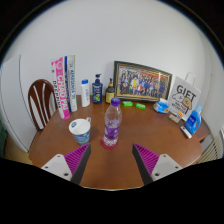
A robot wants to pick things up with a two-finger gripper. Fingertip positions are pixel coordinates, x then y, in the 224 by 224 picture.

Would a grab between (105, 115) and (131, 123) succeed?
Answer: No

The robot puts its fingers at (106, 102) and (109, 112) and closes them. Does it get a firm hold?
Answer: No

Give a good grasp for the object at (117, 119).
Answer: [[102, 105], [125, 111]]

